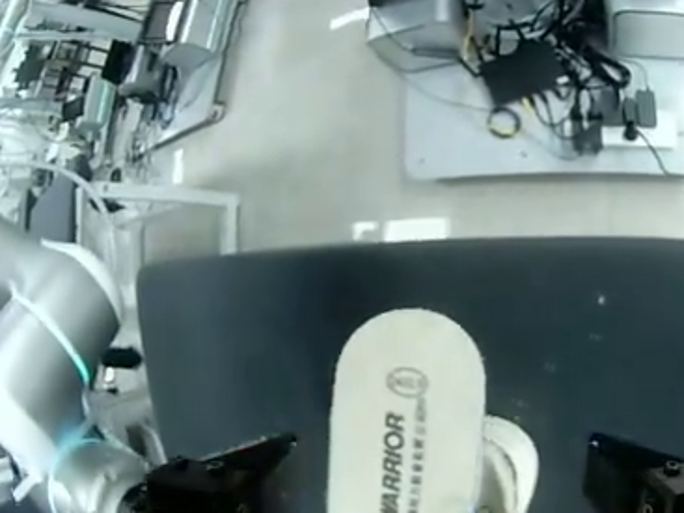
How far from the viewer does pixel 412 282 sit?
31.7cm

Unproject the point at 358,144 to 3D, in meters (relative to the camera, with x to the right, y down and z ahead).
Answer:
(0.043, -0.365, 1.259)

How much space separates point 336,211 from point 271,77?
70.4 cm

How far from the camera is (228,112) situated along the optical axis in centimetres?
168.3

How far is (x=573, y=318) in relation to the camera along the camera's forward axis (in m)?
0.24

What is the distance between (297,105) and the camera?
1426 mm

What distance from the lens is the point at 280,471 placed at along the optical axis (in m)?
0.09

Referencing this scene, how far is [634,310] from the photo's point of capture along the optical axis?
0.21 m

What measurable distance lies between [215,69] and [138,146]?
0.81m

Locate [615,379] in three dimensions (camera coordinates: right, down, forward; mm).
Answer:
(191, 85, 219)

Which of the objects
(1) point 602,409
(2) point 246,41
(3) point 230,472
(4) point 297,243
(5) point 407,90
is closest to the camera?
(3) point 230,472

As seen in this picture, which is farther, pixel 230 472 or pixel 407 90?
pixel 407 90

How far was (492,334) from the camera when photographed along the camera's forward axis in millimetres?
276

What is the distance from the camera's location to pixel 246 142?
1.59m

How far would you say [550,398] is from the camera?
0.25 meters

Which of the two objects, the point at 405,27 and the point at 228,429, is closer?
the point at 228,429

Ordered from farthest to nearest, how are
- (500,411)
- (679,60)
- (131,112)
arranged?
(131,112)
(679,60)
(500,411)

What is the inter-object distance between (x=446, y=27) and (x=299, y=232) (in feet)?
2.80

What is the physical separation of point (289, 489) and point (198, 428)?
0.52 meters

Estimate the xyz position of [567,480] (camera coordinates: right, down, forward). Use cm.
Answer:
(16.9, 17.5, 23.4)

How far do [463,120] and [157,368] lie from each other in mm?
898

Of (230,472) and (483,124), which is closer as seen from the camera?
(230,472)

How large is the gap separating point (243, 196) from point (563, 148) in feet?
3.98
